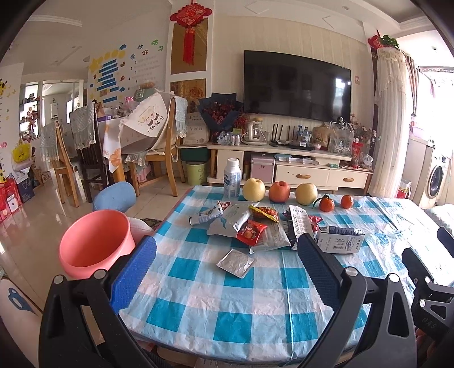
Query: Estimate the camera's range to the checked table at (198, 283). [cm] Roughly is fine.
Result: roughly 30 cm
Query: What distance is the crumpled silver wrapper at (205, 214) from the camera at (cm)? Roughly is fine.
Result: roughly 47 cm
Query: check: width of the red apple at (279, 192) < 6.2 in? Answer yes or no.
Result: yes
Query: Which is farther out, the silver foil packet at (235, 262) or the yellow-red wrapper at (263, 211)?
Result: the yellow-red wrapper
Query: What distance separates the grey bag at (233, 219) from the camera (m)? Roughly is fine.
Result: roughly 0.42 m
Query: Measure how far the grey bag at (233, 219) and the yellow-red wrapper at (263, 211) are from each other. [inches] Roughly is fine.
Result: roughly 3 in
